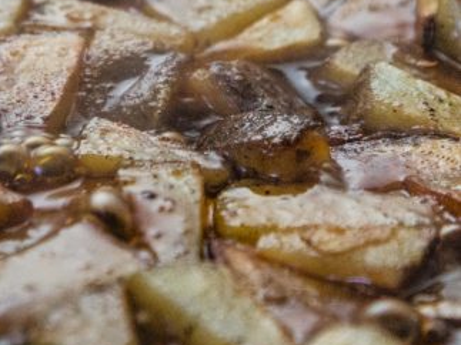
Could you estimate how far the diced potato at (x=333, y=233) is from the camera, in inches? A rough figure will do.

approx. 10 inches

